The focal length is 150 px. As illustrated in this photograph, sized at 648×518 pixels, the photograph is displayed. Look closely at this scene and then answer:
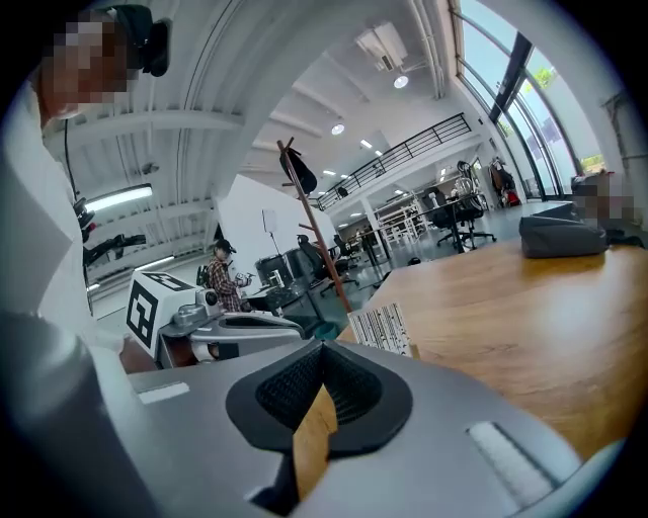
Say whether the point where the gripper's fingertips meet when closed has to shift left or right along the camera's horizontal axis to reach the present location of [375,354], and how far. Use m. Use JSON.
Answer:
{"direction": "right", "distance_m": 0.035}

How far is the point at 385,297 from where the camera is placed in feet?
1.90

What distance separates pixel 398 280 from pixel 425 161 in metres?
6.29

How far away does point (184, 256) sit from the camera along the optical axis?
3.80 m

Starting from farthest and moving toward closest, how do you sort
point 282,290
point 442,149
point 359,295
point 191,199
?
point 442,149 → point 191,199 → point 359,295 → point 282,290

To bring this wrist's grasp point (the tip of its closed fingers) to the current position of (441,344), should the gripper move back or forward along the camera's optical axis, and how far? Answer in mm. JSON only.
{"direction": "forward", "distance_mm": 138}

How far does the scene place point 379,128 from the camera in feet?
15.45

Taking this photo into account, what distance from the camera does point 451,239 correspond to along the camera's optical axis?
266.3 cm

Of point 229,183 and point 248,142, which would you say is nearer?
point 248,142

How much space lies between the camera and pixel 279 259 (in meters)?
3.02

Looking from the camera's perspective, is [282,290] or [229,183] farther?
[229,183]

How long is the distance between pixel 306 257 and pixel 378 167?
5026 millimetres

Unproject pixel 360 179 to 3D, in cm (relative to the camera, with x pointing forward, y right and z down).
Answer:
(608.8, 157.4, -363.9)

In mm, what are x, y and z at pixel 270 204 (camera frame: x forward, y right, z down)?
(3615, -1363, -1473)

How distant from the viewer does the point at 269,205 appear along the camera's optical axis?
357.1 cm

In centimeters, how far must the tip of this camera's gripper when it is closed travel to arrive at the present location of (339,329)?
148.7

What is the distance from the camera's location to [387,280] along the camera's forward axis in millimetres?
753

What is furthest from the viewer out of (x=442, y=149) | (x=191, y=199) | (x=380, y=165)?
(x=380, y=165)

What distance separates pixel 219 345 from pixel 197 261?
5.61 meters

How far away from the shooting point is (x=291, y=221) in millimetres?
4020

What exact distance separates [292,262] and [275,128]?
442.6 cm

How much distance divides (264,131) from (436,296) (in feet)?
19.46

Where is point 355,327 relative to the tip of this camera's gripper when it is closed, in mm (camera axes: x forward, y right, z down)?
(147, 61, 60)

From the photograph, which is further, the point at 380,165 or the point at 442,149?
the point at 380,165

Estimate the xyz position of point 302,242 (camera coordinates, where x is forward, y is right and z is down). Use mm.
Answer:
(2514, -375, -345)

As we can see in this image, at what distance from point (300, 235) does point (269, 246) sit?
0.93m

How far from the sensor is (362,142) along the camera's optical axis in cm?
507.4
